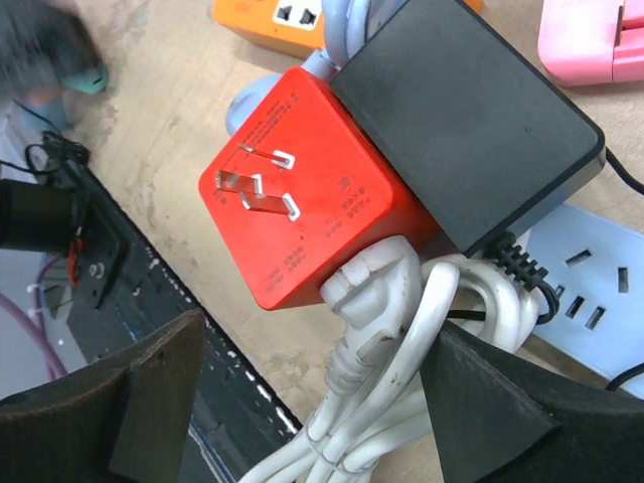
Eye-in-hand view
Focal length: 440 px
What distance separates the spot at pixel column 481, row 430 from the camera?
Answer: 9.1 cm.
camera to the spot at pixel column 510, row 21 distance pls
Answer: 18.9 cm.
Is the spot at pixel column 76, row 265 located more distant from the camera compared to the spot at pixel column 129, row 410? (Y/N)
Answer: Y.
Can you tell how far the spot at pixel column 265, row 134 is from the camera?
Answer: 14.6 cm.
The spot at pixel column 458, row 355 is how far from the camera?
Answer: 10.5 cm.
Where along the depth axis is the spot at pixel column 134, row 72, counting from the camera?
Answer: 38.9 cm.
